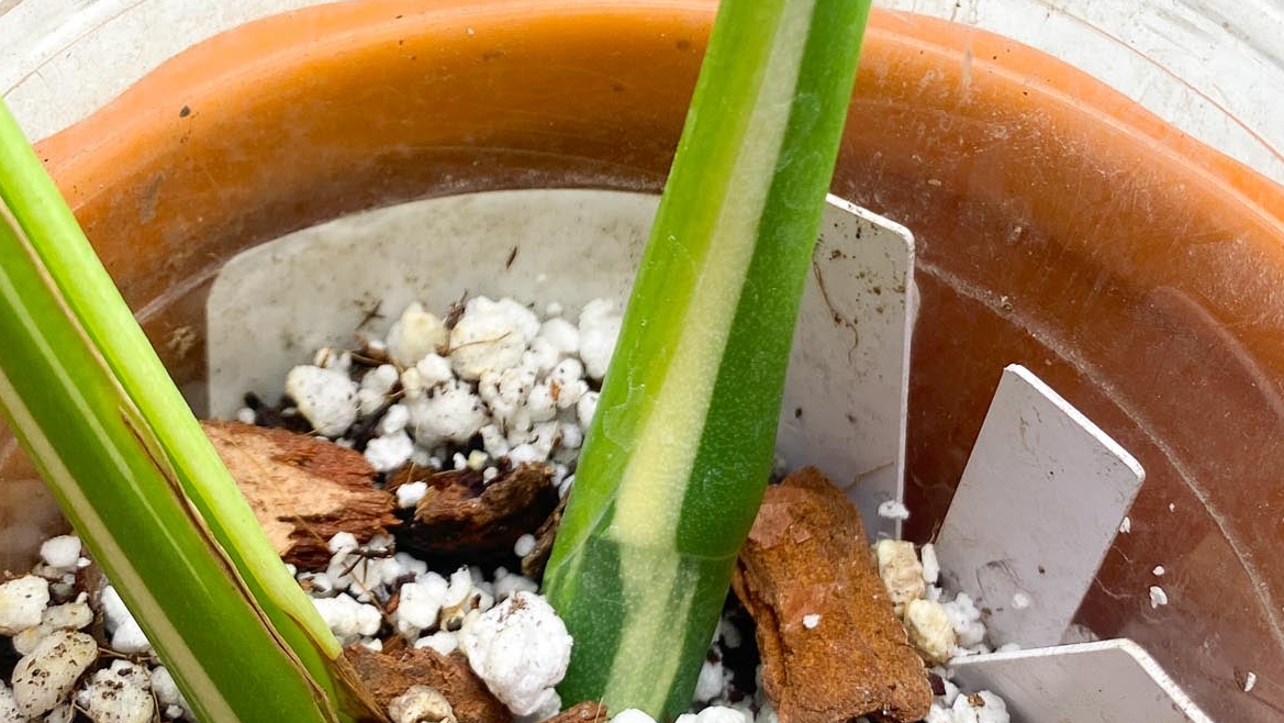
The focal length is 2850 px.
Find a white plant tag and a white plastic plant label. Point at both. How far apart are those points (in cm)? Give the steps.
White plant tag: at (571, 276), depth ~ 20.8 cm
White plastic plant label: at (1113, 716), depth ~ 18.0 cm
Offset in the image plane ~ 4.3 cm
Depth offset = 20.8 - 18.0 = 2.8 cm
Total distance = sqrt(offset in the image plane**2 + depth offset**2) = sqrt(4.3**2 + 2.8**2) = 5.1 cm
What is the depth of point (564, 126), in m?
0.204
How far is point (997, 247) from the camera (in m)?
0.196
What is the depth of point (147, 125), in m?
0.191
